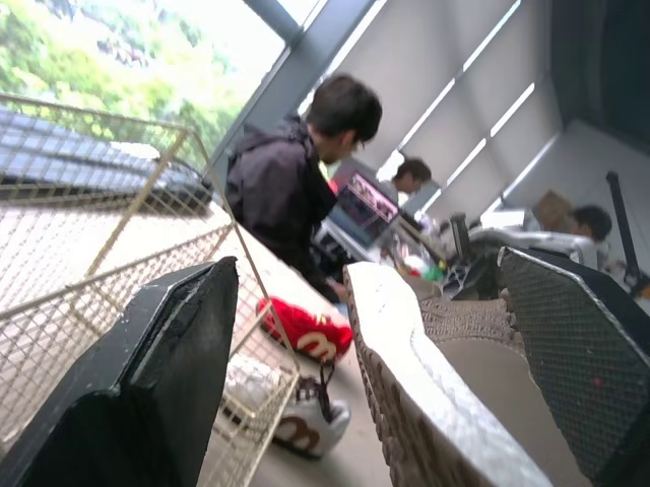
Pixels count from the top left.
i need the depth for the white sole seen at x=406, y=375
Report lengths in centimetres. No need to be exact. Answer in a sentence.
Along the camera's viewing axis, the white sole seen at x=406, y=375 is 7 centimetres out.
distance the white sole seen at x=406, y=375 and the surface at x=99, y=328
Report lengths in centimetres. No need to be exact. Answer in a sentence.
Measured point to point, the white sole seen at x=406, y=375 and the surface at x=99, y=328 are 35 centimetres apart.
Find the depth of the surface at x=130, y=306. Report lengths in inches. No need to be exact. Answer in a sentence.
The estimated depth of the surface at x=130, y=306 from the camera is 3 inches.
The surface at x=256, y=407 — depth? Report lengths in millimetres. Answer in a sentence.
The camera sees the surface at x=256, y=407 at a depth of 384 millimetres.
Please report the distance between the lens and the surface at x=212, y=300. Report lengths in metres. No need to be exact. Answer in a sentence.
From where the picture was taken, the surface at x=212, y=300 is about 0.08 metres away.
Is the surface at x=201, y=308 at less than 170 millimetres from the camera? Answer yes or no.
yes
